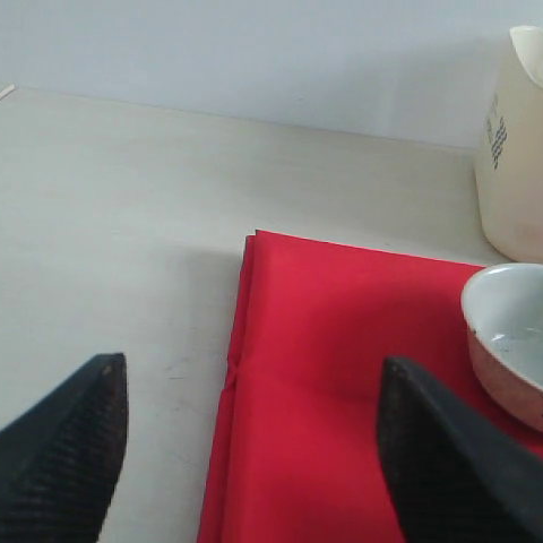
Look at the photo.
(1) With the gripper camera fixed, should the bowl at <541, 321> be shifted right or left to centre it horizontally?
Solution: left
(2) Is the red cloth at <325, 310> farther than 5.9 inches from the gripper's fingertips by straight-line distance? Return a boolean.
Solution: true
(3) Is 16 inches forward too far, in the sense that the gripper's fingertips would go past the bowl at <541, 321>? Return a boolean.
Solution: true
